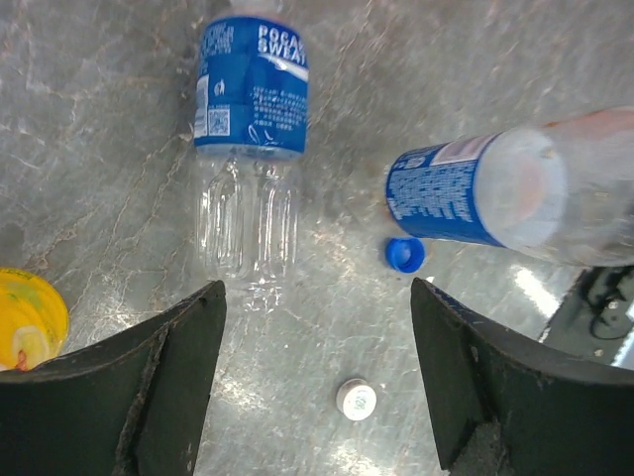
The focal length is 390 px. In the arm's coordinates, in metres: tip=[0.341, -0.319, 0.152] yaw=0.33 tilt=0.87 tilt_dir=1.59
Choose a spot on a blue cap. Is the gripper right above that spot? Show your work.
Blue cap: pixel (406, 253)
Going straight down, the gripper lands at: (253, 258)
Gap right in the image ≈ 0.126 m
Gap up in the image ≈ -0.001 m
Image right, in the arm's axes = (cos(yaw), sin(yaw)) = (cos(0.33), sin(0.33)) = (0.946, 0.324)
Image up, in the arm's axes = (-sin(yaw), cos(yaw)) = (-0.324, 0.946)
Move = gap right × image right + gap up × image up = 0.126 × (0.946, 0.324) + (-0.001) × (-0.324, 0.946) = (0.120, 0.040) m
New position = tip + move = (0.341, -0.319) + (0.120, 0.040) = (0.461, -0.279) m
Length of the move = √(0.120² + 0.040²) = 0.126 m
Lined up (within 0.02 m)? 0.126 ≥ 0.02, so no
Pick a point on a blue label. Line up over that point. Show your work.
Blue label: pixel (252, 89)
Going straight down, the gripper lands at: (253, 258)
Gap right in the image ≈ -0.011 m
Gap up in the image ≈ 0.097 m
Image right, in the arm's axes = (cos(yaw), sin(yaw)) = (cos(0.33), sin(0.33)) = (0.946, 0.324)
Image up, in the arm's axes = (-sin(yaw), cos(yaw)) = (-0.324, 0.946)
Move = gap right × image right + gap up × image up = -0.011 × (0.946, 0.324) + 0.097 × (-0.324, 0.946) = (-0.042, 0.088) m
New position = tip + move = (0.341, -0.319) + (-0.042, 0.088) = (0.299, -0.231) m
Length of the move = √((-0.042)² + 0.088²) = 0.098 m
Lined up before the move (within 0.02 m)? 0.098 ≥ 0.02, so no
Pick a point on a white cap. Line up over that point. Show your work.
White cap: pixel (355, 396)
Going straight down, the gripper lands at: (253, 258)
Gap right in the image ≈ 0.078 m
Gap up in the image ≈ -0.111 m
Image right, in the arm's axes = (cos(yaw), sin(yaw)) = (cos(0.33), sin(0.33)) = (0.946, 0.324)
Image up, in the arm's axes = (-sin(yaw), cos(yaw)) = (-0.324, 0.946)
Move = gap right × image right + gap up × image up = 0.078 × (0.946, 0.324) + (-0.111) × (-0.324, 0.946) = (0.110, -0.080) m
New position = tip + move = (0.341, -0.319) + (0.110, -0.080) = (0.451, -0.399) m
Length of the move = √(0.110² + (-0.080)²) = 0.136 m
Lined up before the move (within 0.02 m)? 0.136 ≥ 0.02, so no
